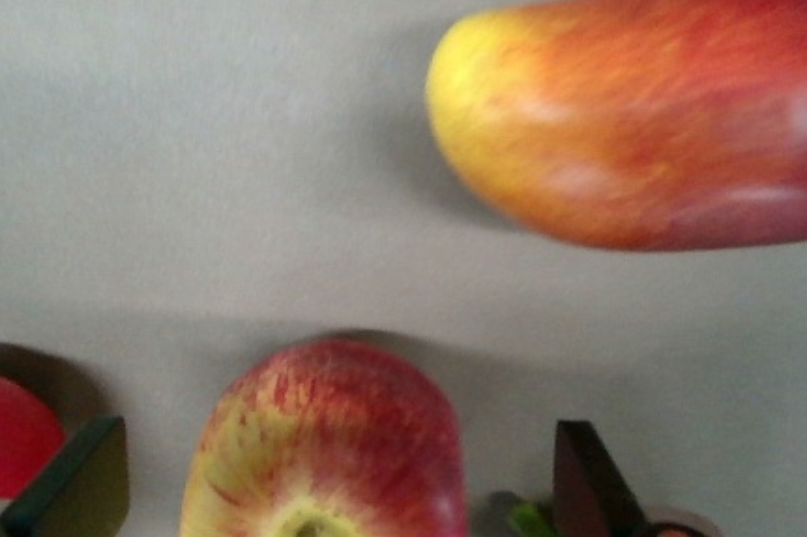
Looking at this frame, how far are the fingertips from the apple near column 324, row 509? 0.5 in
